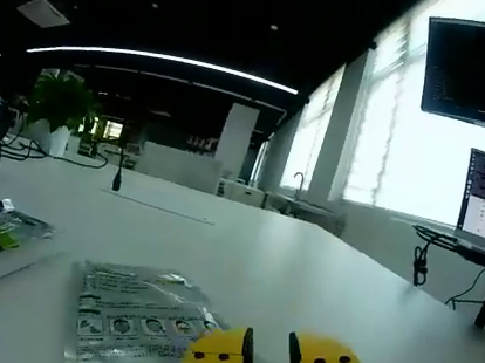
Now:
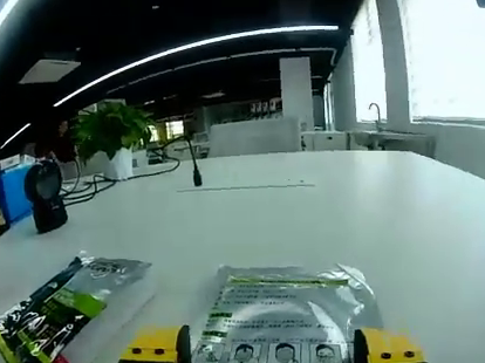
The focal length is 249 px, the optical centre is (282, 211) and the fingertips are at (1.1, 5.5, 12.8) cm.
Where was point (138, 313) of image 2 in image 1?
[44, 260]
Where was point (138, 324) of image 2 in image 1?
[39, 270]
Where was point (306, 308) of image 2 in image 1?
[155, 298]
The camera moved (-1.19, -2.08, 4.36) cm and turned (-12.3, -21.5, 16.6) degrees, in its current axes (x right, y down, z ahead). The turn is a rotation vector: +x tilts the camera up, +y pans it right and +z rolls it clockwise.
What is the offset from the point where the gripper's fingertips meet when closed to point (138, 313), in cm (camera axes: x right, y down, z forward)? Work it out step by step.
Match in image 1: (44, 260)
Lens distortion: too large to triangulate
Depth by eye: about 14.8 cm
Right of the camera: about -10.5 cm
Down from the camera: about 7.4 cm
Offset = (right, down, depth) - fingertips = (-10.5, 7.4, 14.8) - (1.1, 5.5, 12.8) = (-11.6, 1.9, 2.0) cm
If I closed now, would that point be between the fingertips? no
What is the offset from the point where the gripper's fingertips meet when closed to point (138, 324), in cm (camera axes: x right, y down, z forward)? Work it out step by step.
Match in image 1: (39, 270)
Lens distortion: too large to triangulate
Depth by eye: about 13.7 cm
Right of the camera: about -9.9 cm
Down from the camera: about 7.8 cm
Offset = (right, down, depth) - fingertips = (-9.9, 7.8, 13.7) - (1.1, 5.5, 12.8) = (-11.0, 2.3, 0.9) cm
If I closed now, would that point be between the fingertips? no
